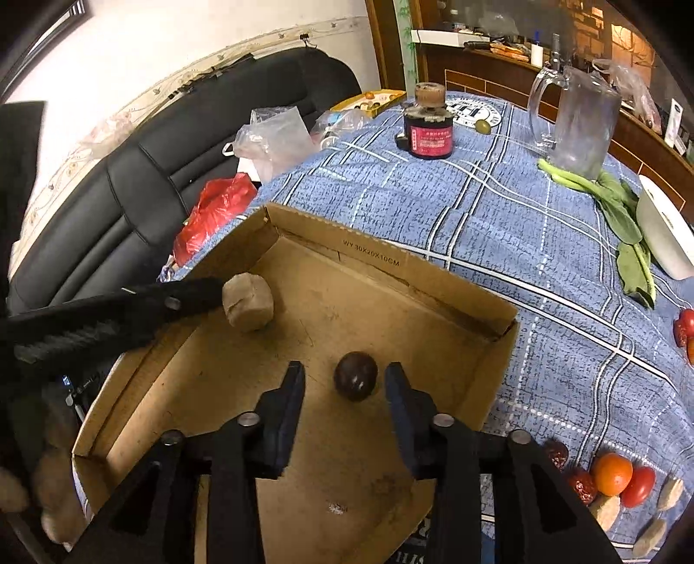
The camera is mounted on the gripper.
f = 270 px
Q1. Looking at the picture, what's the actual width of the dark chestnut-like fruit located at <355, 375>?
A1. 0.024m

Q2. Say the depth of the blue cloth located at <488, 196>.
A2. 0.213m

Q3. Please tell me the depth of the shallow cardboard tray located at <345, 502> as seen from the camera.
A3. 0.116m

